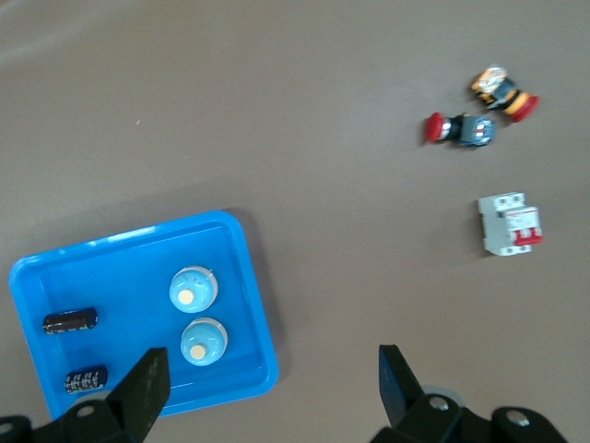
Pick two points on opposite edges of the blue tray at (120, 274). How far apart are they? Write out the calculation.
Actual size ≈ 32.8 cm
Opposite edges: (31, 353), (258, 297)
Size in pixels = √((258 - 31)² + (353 - 297)²) = 234 px
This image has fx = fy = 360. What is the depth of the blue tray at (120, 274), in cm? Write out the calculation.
Depth = focal length · actual size / size in pixels = 360 · 32.8 / 234 = 50.5 cm
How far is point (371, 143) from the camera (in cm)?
48.6
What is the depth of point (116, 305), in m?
0.51
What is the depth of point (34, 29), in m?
0.48
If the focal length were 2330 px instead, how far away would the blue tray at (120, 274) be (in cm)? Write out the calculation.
Depth = focal length · actual size / size in pixels = 2330 · 32.8 / 234 = 326.6 cm
